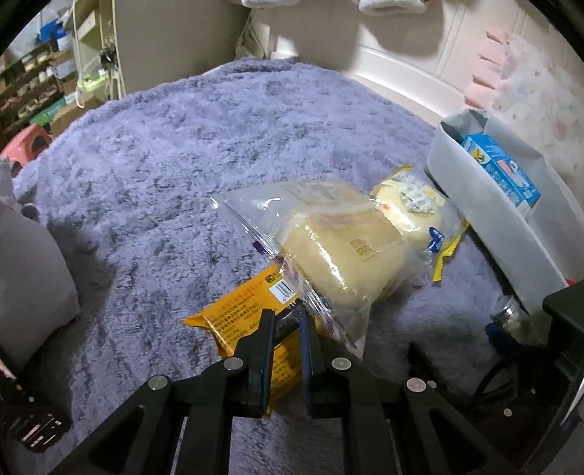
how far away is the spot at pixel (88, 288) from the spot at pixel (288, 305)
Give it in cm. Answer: Just about 16.2 centimetres.
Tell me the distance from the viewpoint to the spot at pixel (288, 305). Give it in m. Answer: 0.144 metres, roughly.
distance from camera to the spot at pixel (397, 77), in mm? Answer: Depth: 383 millimetres.
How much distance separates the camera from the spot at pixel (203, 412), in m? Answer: 0.050 metres, roughly.
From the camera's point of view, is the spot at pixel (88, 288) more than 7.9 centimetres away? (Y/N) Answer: Y
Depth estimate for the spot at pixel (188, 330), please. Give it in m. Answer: Approximately 0.141 metres.
